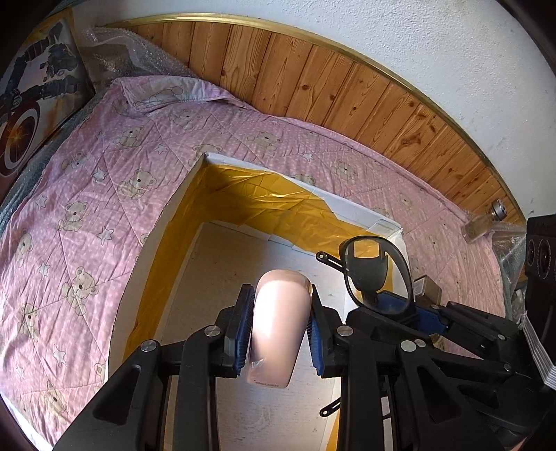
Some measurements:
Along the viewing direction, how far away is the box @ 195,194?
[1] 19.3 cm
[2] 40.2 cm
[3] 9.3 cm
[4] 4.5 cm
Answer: 1
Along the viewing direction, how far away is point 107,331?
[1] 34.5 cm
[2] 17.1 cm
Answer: 2
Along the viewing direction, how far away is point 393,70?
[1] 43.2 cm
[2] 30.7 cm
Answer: 2
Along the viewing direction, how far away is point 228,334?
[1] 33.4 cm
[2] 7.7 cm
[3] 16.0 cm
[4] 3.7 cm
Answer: 2
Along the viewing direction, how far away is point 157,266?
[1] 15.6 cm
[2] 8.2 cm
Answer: 1
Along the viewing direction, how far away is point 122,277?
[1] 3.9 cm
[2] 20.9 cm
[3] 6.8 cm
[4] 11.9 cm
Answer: 2
